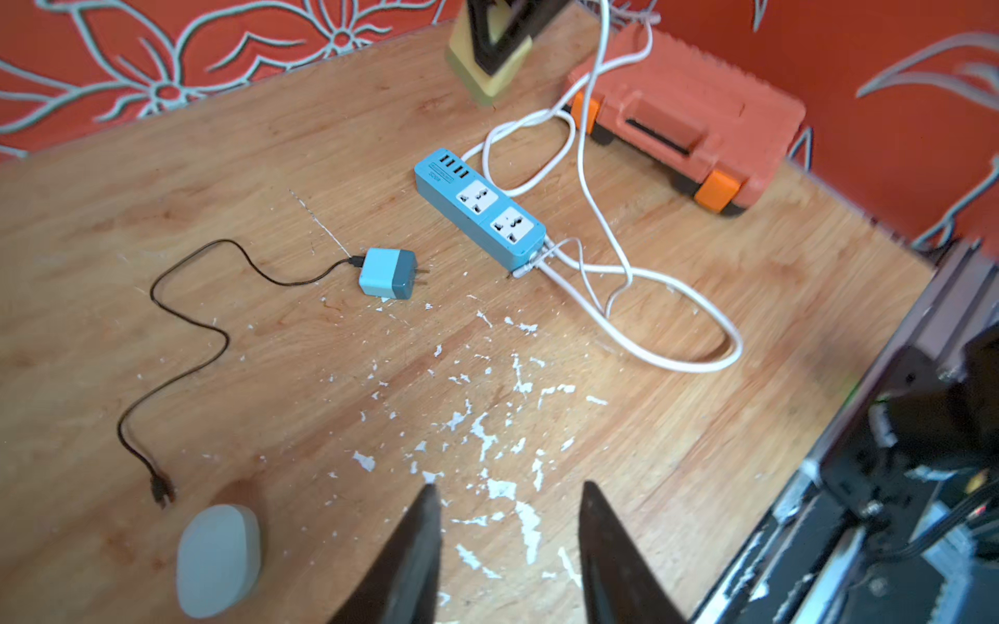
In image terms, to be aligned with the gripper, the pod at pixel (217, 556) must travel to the right.
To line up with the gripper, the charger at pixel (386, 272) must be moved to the right in this image.
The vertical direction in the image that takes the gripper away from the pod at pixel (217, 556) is up.
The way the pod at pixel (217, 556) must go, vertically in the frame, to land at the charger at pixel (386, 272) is up.
